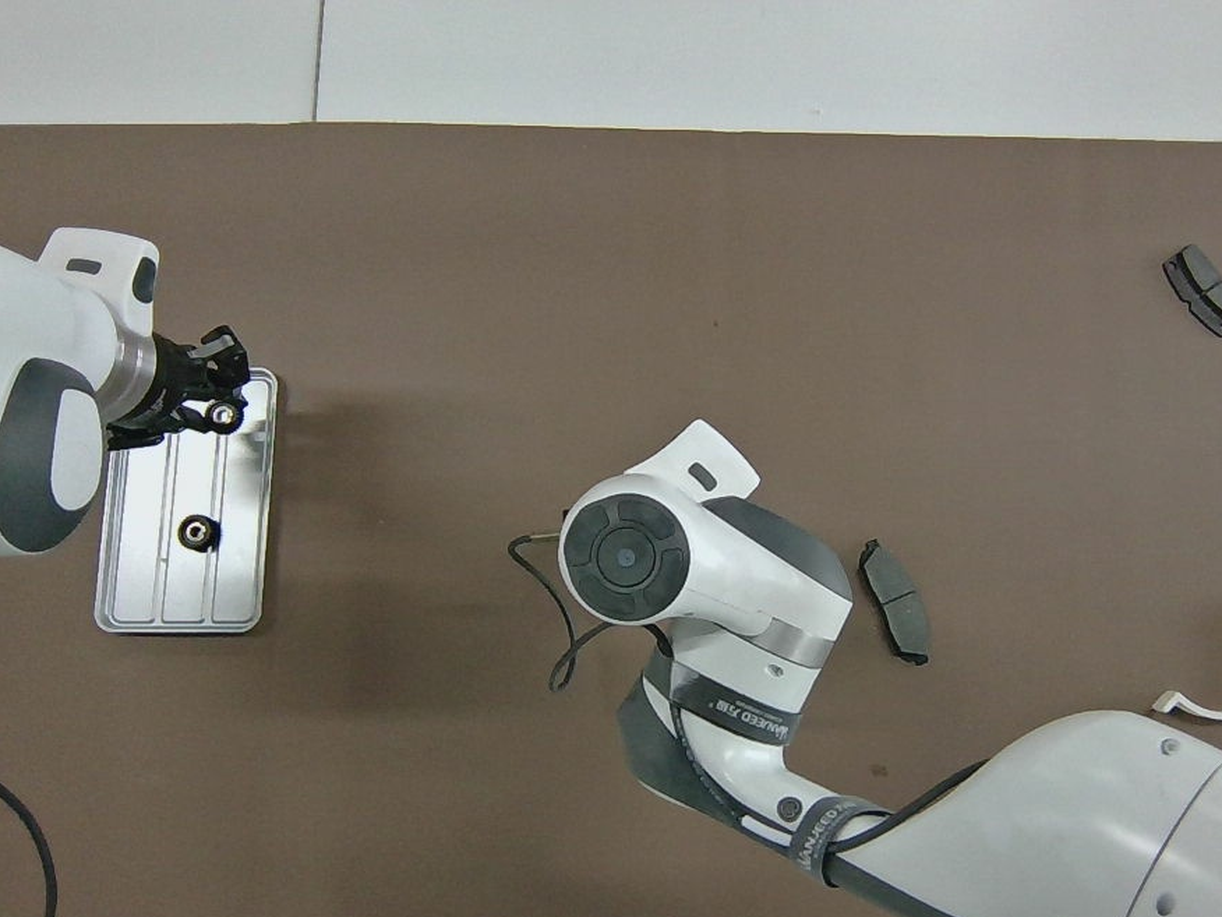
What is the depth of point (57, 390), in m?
0.539
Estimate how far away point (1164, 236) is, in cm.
91.9
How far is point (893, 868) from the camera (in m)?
0.480
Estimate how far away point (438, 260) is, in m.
0.902
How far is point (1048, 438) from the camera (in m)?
0.892
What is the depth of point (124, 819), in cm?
82.6
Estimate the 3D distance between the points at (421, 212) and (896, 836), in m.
0.728
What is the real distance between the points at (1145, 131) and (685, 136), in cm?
45.1
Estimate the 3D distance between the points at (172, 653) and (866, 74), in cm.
84.8
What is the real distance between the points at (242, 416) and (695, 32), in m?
0.569
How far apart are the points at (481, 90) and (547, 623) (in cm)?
52.4
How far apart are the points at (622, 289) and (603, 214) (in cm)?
8.1
